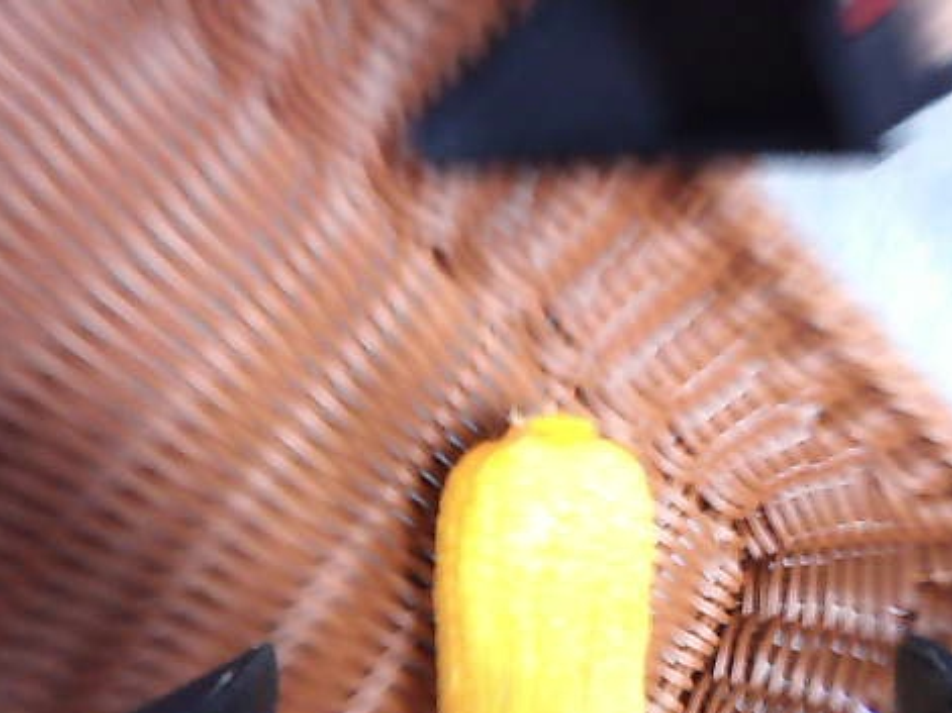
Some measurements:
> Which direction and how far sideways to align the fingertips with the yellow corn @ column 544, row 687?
0.9 centimeters to the left
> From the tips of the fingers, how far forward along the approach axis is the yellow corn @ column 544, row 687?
5.1 centimeters
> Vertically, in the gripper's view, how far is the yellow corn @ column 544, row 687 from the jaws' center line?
3.6 centimeters down
